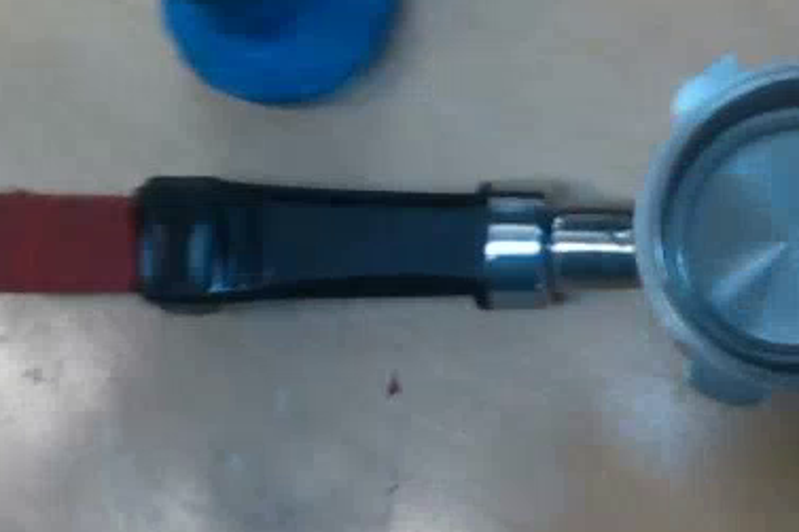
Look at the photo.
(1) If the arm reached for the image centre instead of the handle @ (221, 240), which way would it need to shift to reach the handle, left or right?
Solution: left
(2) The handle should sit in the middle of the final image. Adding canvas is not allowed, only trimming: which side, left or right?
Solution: right
